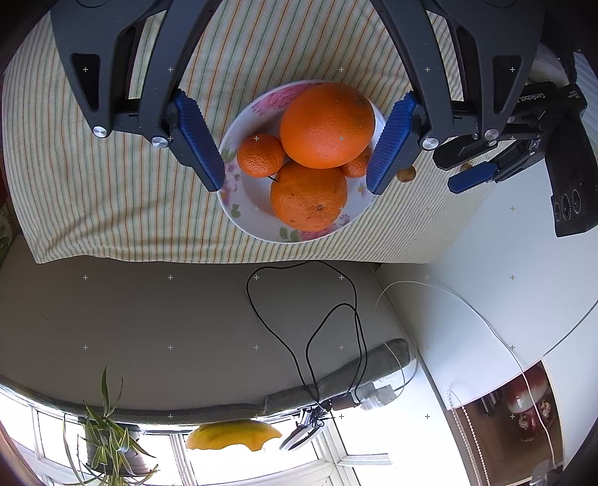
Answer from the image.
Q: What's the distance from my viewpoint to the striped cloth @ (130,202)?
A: 18.8 centimetres
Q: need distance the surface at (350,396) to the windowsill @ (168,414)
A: 40.0 centimetres
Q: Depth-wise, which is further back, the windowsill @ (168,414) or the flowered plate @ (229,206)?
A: The windowsill
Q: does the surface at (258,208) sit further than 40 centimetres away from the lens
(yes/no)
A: No
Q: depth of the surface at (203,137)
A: 8.2 centimetres
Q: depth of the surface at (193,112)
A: 6.9 centimetres
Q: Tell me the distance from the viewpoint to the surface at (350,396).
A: 45.7 centimetres
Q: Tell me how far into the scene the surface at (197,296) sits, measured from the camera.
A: 44.3 centimetres
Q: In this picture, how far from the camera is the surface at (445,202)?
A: 36.4 centimetres
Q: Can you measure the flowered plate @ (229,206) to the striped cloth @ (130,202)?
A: 11.0 centimetres
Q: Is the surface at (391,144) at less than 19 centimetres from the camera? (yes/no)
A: Yes
